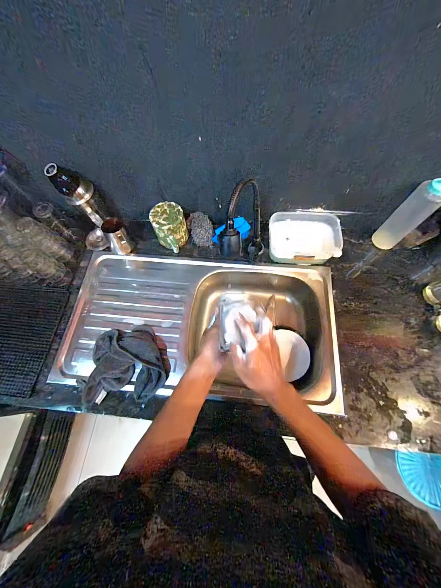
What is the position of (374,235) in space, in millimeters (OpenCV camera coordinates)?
(482, -185, 699)

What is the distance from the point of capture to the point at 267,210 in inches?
27.01

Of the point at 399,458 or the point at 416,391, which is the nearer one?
the point at 416,391

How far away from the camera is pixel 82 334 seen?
623 mm

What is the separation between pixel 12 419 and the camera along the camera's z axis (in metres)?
1.057

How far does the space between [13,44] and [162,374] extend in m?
0.775

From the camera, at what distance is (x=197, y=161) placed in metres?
0.651

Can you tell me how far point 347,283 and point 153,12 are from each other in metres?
0.788

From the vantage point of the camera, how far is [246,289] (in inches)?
30.09

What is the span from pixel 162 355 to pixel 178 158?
1.840 ft

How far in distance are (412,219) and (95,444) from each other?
1.769 meters

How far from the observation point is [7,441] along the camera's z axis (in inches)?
40.98

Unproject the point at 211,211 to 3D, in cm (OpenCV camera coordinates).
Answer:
(-2.7, -26.2, 70.6)

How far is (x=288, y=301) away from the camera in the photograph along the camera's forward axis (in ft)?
2.453

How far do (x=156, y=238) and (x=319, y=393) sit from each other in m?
0.658

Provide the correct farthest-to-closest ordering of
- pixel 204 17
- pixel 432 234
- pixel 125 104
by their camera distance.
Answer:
pixel 432 234, pixel 125 104, pixel 204 17

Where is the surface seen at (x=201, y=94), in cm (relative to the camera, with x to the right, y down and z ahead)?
(-4.8, -50.0, 56.0)

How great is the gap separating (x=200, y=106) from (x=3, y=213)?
0.591 metres

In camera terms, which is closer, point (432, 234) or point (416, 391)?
point (416, 391)

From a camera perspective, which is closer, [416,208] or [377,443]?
[377,443]

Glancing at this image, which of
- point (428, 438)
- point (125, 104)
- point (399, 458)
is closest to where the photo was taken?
point (428, 438)

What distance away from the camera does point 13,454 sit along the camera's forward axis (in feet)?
3.256

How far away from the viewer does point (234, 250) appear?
2.319 ft
